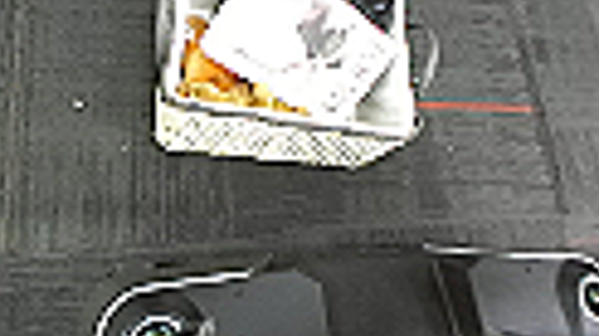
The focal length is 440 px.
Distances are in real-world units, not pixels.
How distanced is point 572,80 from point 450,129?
0.410 m

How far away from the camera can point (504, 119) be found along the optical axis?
0.999m

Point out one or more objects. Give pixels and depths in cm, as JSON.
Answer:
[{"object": "basket", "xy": [280, 138], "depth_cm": 67.3}, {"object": "white packet", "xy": [294, 31], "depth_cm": 64.4}]

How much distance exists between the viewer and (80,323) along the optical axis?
1.996 feet

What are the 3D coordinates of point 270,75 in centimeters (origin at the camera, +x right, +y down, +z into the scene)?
(-4.6, -14.2, 66.5)

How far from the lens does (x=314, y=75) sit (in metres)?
0.692

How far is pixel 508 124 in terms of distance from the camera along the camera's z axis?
1.001 meters

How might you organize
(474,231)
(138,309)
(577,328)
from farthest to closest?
1. (474,231)
2. (577,328)
3. (138,309)

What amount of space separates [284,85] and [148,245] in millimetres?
329

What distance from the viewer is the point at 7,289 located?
0.585 metres

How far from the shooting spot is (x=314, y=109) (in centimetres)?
72.3

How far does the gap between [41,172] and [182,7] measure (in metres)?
0.329

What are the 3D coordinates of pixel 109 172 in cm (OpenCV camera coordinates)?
(-30.1, 0.8, 67.1)

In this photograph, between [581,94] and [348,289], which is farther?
[581,94]

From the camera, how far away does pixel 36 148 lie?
0.640 metres

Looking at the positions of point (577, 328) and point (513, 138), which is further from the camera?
point (513, 138)

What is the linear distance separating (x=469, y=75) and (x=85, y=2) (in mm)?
801

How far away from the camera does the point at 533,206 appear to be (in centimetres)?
96.5
